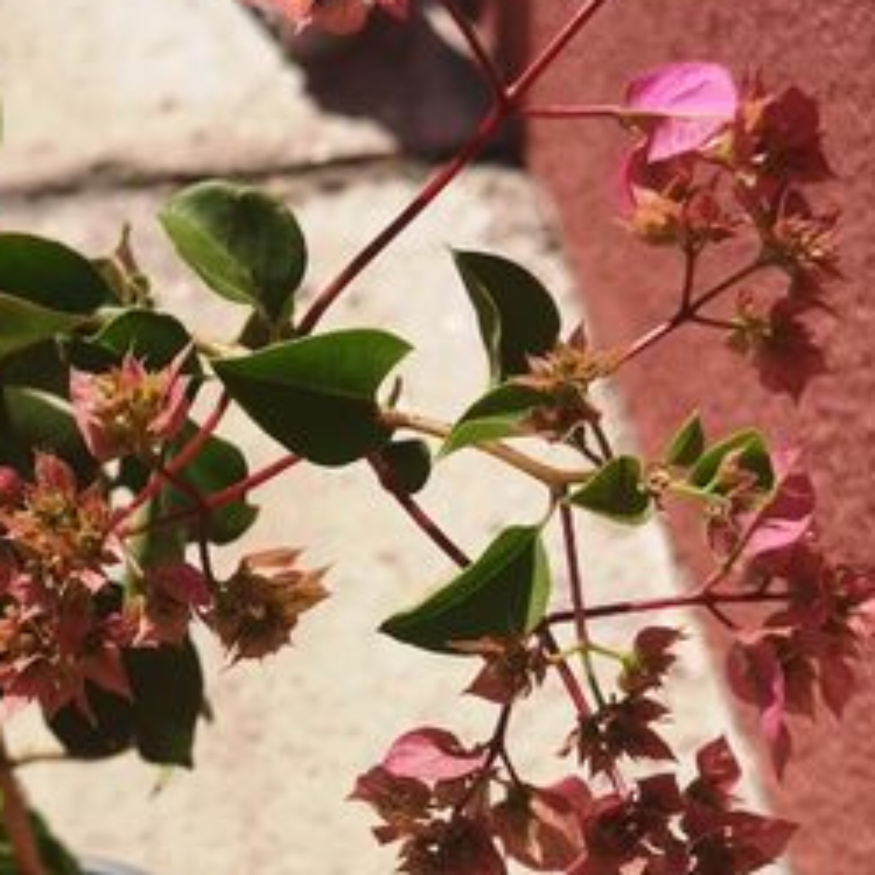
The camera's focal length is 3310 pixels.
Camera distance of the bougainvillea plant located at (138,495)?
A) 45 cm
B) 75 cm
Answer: B) 75 cm
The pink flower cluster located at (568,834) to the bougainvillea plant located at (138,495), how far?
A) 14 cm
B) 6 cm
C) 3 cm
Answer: A) 14 cm
